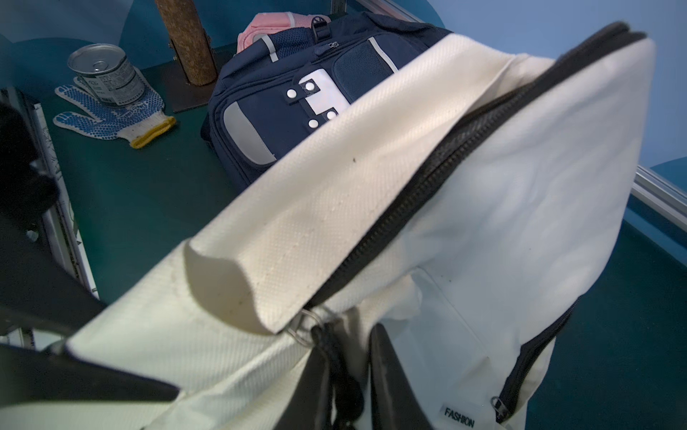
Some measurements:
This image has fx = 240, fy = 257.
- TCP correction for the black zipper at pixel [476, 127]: Right 4.4 cm / up 7.3 cm
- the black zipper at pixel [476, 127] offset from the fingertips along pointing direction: 3.0 cm
